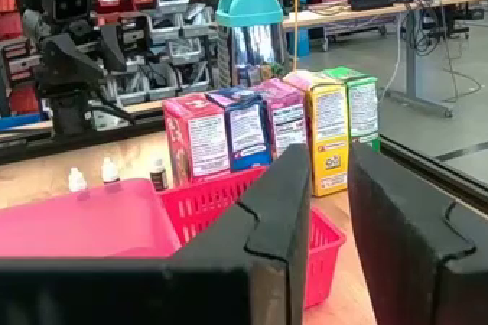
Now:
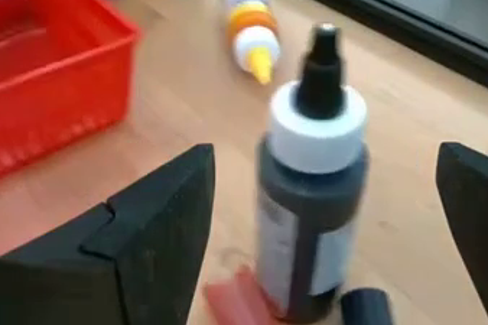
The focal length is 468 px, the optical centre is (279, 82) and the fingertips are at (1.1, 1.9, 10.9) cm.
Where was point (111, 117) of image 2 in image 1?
[318, 300]
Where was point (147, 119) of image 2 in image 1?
[341, 303]
